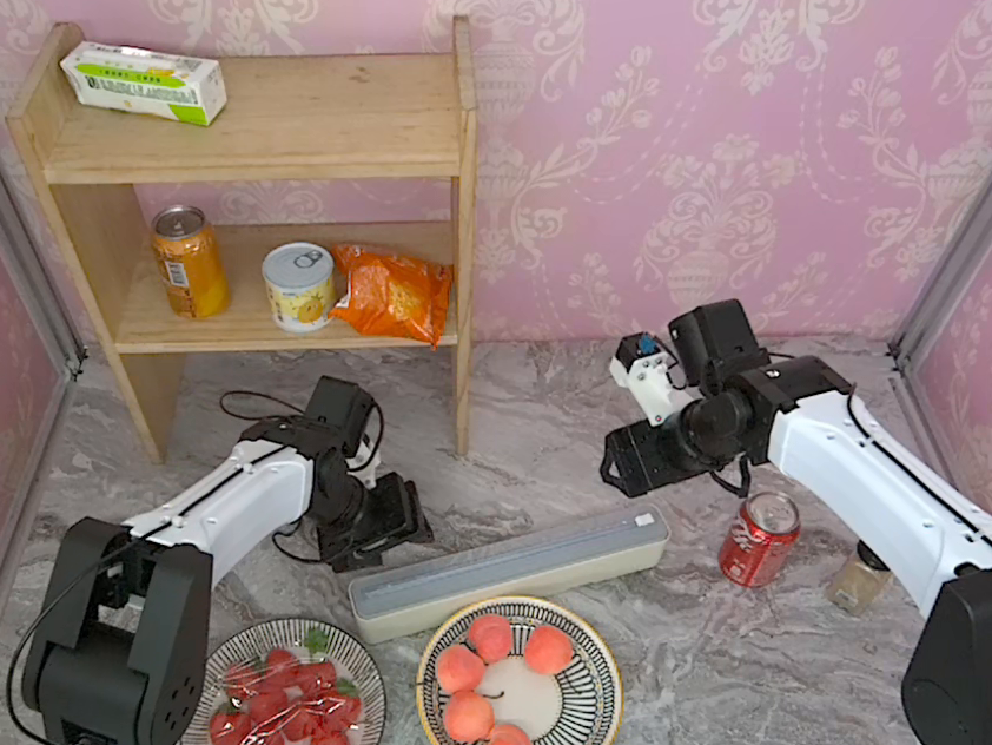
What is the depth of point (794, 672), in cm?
92.7
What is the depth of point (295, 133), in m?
0.814
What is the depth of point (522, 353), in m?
1.232
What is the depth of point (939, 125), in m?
0.991
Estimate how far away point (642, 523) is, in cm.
97.3
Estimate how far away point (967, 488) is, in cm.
113.6
